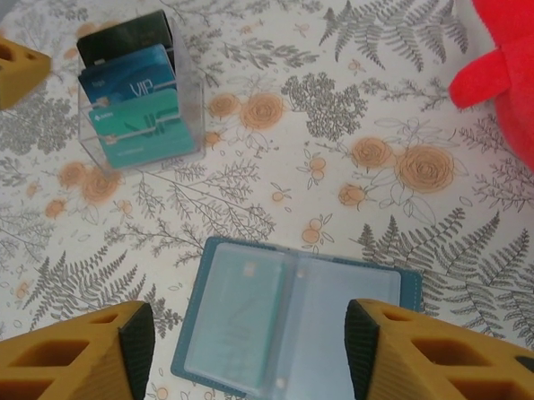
Prompt: If I wanted my jaws lined up with the card holder at (261, 338), how far would I slide sideways? (Unit: cm)
Response: right by 0.9

Prompt: Does the TCP fall short of the red plush toy after 23 centimetres along its heading? Write 1 for yes and 0 for no.
Response: 0

Prompt: Need the left-right offset of the red plush toy wrt the fingertips. (Unit: cm)
Response: right by 15.8

Prompt: Robot, how far forward along the gripper's axis is the card holder at (261, 338) from your fingertips? (Unit: cm)
Response: 10.3

